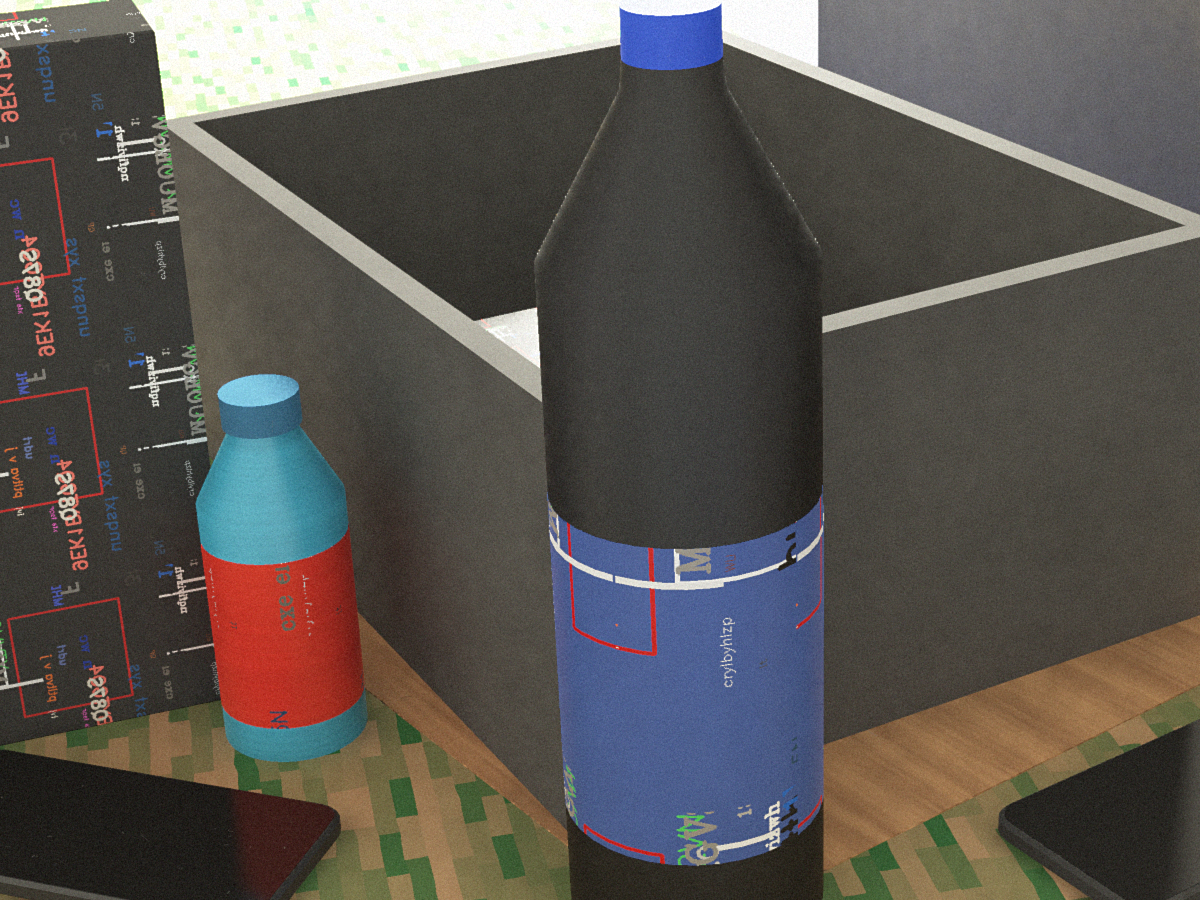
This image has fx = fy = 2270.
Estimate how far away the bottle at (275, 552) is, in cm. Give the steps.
Real size: about 15.1 cm
Endpoints: (256, 375), (299, 760)
Apparent size = sqrt((299 - 256)^2 + (760 - 375)^2) = 387 px
Depth = focal length * real size / apparent size = 2270 * 15.1 / 387 = 88.6 cm
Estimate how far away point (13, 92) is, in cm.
79.8
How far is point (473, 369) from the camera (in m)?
0.800
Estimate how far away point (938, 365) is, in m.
0.829
